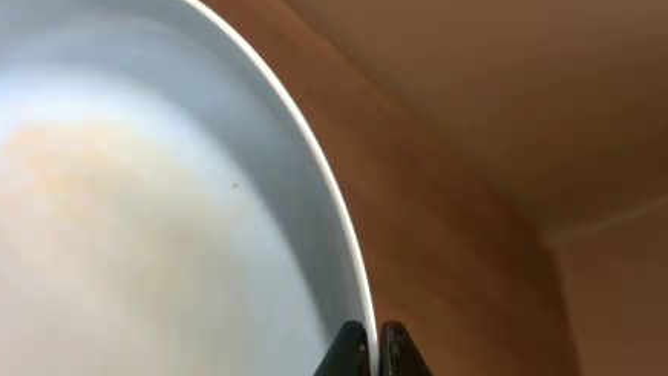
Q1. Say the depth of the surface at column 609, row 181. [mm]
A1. Approx. 727mm.

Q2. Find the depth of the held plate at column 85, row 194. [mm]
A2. Approx. 133mm.

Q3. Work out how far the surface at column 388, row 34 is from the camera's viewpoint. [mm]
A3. Approx. 592mm.

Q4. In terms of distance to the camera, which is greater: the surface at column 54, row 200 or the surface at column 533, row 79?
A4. The surface at column 533, row 79.

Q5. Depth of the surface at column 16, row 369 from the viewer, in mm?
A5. Approx. 132mm.

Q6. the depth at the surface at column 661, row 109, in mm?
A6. Approx. 619mm.

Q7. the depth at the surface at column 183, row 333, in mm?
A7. Approx. 129mm.

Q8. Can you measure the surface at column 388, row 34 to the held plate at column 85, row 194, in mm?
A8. Approx. 514mm.

